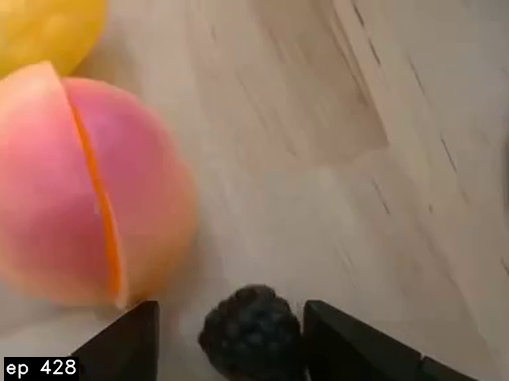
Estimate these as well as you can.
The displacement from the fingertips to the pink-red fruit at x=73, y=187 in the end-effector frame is 1.3 in to the left, 1.4 in up and 0.6 in back.
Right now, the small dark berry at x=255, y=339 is 0.5 in from the gripper tips.
